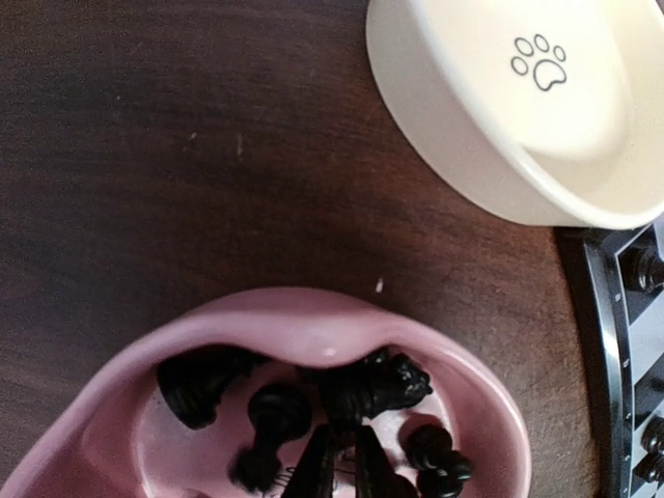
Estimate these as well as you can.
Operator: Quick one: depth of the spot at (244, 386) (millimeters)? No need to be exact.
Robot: roughly 89mm
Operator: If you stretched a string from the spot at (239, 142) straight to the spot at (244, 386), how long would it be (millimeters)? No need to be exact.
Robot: roughly 69mm
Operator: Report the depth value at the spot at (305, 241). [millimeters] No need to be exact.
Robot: roughly 100mm
